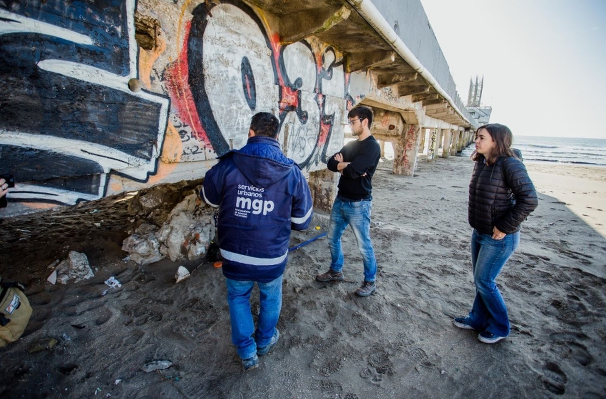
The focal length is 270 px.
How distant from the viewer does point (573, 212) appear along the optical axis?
7805 mm

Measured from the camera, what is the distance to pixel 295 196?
221 centimetres

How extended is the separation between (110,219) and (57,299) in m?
2.32

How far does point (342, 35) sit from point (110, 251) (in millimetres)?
5019

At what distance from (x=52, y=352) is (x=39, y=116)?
80.5 inches

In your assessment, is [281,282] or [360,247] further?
[360,247]

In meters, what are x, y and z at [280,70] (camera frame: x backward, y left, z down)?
(-4.30, 0.36, -2.04)

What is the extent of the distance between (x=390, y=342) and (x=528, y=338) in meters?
1.48

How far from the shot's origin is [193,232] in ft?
13.8

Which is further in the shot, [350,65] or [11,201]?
[350,65]

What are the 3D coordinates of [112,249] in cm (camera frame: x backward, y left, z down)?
(-392, 274, 72)

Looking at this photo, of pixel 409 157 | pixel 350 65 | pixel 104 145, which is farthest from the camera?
pixel 409 157

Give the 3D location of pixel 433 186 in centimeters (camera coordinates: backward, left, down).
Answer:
(-1102, -529, -52)

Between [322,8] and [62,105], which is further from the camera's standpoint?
[322,8]

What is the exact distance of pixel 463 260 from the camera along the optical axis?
4617 mm

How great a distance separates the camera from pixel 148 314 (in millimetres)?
2969

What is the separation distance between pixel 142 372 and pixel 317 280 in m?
2.16

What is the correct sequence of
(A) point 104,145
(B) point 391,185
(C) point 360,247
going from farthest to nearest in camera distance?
(B) point 391,185 → (C) point 360,247 → (A) point 104,145

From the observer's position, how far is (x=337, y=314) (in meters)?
3.14

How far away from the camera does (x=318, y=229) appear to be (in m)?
5.67

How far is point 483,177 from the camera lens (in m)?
2.53

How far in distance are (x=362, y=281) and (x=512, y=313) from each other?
1.79 metres

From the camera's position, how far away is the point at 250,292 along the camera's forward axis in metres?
2.31
